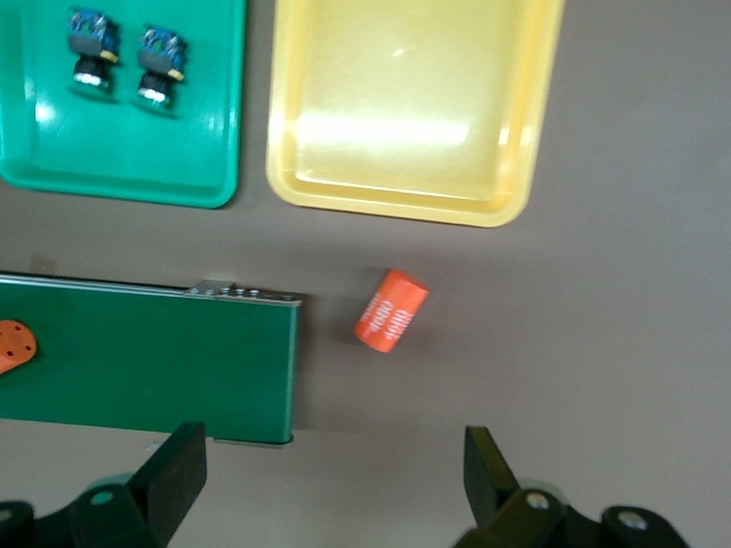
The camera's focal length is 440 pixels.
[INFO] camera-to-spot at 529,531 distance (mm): 94
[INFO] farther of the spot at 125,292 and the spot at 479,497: spot at 125,292
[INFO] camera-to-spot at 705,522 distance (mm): 545
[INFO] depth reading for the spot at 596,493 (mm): 541
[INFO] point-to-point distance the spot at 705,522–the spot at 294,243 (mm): 608
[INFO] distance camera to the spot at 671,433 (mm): 523
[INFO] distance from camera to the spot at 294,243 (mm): 486
